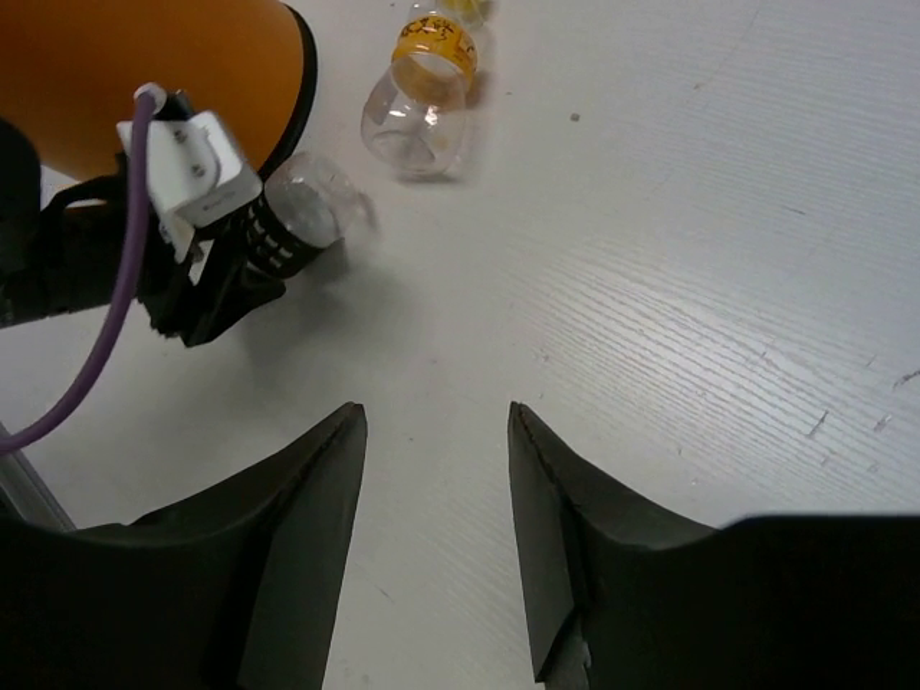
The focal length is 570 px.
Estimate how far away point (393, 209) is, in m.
0.41
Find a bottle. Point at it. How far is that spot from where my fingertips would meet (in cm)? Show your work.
Where the fingertips would meet: at (436, 416), depth: about 14.9 cm
Bottle: at (413, 121), depth: about 38.6 cm
Ahead = object depth - fingertip depth = 38.6 - 14.9 = 23.7 cm
Right of the fingertips: about -2.6 cm
Down from the fingertips: about -17.6 cm
Total distance = sqrt(ahead^2 + right^2 + down^2) = sqrt(23.7^2 + (-2.6)^2 + (-17.6)^2) = 29.6 cm
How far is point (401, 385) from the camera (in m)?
0.38
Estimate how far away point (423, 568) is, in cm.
34.5
